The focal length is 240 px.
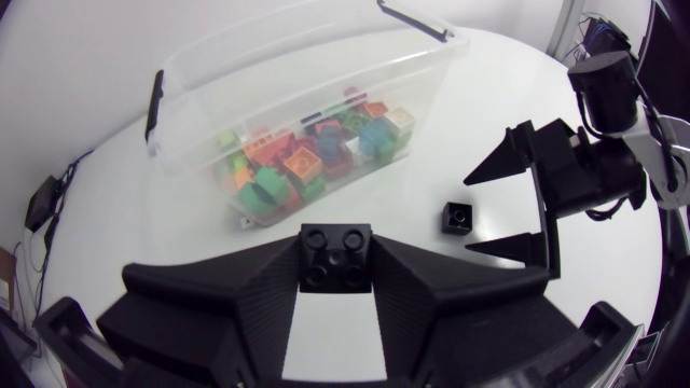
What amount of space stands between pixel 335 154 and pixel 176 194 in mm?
269

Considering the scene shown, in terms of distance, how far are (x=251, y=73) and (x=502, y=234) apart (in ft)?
1.23

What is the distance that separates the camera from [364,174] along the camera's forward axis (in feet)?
1.00

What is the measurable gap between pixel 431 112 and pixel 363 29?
169 millimetres

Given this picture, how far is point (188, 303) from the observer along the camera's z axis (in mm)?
39

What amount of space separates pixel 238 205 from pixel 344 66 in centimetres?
24.2

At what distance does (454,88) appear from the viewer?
396mm

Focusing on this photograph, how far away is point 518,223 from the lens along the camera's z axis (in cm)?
25.1

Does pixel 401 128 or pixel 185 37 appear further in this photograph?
pixel 185 37

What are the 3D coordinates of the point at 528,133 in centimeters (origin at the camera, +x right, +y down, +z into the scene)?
(19.5, -4.3, 18.6)

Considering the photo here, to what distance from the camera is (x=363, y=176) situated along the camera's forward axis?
1.010ft

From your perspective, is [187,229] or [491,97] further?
[491,97]

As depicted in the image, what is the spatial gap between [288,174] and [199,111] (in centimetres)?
15.1

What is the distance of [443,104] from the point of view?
37.4cm

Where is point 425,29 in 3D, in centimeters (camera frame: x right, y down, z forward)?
(9.9, -16.0, 22.0)

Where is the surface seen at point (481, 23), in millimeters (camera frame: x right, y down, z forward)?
(502, -523, 605)

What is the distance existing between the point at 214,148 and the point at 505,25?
1.04 metres

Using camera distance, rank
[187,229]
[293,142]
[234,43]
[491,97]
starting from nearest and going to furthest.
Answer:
[293,142] → [234,43] → [187,229] → [491,97]

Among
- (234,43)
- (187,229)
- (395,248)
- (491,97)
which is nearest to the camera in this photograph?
(395,248)

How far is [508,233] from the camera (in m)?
0.25

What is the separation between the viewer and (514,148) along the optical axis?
0.19m

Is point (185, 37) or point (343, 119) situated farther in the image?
point (185, 37)

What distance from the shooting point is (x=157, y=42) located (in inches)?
14.03
